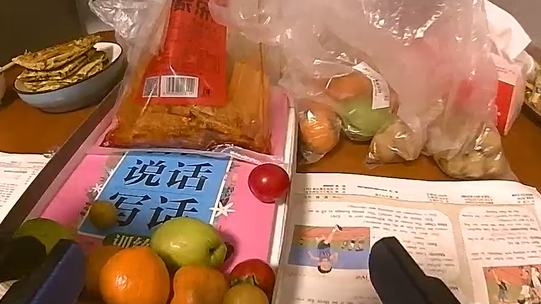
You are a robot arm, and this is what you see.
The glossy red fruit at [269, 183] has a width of 3.3 centimetres.
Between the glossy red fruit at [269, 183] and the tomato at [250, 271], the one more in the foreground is the tomato.
